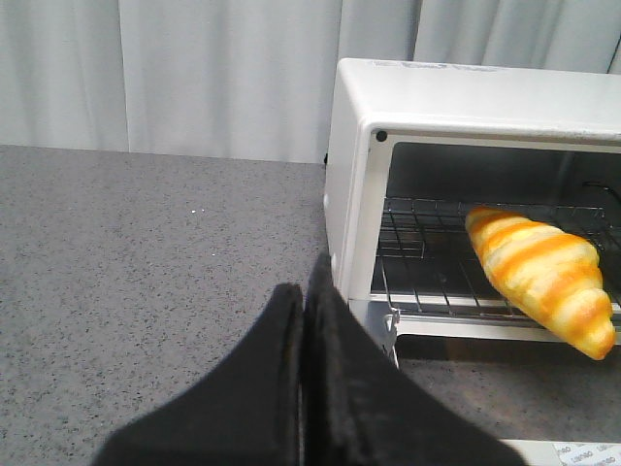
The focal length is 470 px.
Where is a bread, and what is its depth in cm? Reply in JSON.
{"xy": [539, 266], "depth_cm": 34.0}
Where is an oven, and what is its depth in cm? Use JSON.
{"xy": [434, 141], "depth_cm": 33.5}
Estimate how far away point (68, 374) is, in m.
0.37
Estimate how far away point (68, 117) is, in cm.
73.0
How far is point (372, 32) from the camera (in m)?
0.69
